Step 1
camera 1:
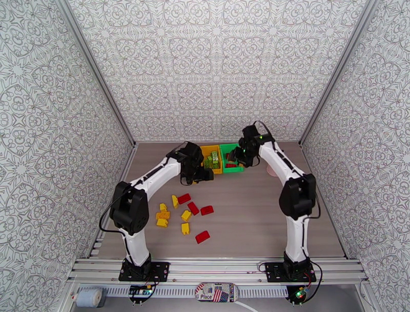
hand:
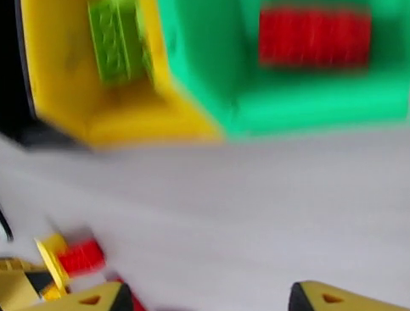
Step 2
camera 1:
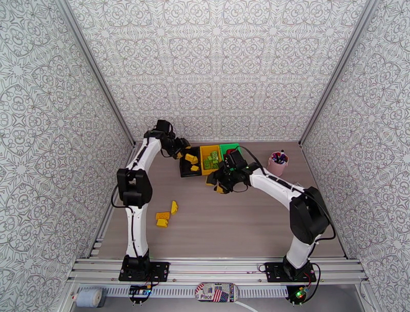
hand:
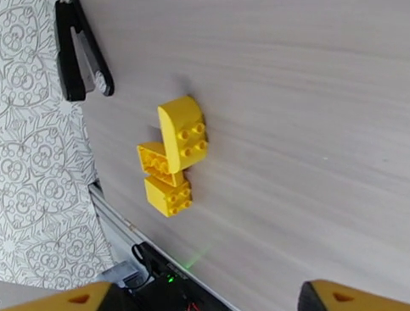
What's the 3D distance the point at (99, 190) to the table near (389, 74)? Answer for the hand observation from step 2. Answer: 61.3 centimetres
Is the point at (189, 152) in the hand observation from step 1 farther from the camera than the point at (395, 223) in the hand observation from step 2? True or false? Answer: true
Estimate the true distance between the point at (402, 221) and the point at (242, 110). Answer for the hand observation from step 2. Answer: 14.2 centimetres
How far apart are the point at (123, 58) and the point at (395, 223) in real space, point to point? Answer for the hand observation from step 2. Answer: 32.1 centimetres
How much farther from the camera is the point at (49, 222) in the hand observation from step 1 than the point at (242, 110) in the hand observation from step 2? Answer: 15.0 centimetres
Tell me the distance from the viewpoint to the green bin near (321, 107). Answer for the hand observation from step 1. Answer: 16.8 centimetres
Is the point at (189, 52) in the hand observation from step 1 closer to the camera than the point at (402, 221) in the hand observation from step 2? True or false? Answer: true
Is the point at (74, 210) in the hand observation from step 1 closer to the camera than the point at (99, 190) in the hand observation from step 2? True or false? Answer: true
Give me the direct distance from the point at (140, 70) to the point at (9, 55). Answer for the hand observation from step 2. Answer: 32.7 centimetres
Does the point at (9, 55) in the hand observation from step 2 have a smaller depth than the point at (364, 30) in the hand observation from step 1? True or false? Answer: false
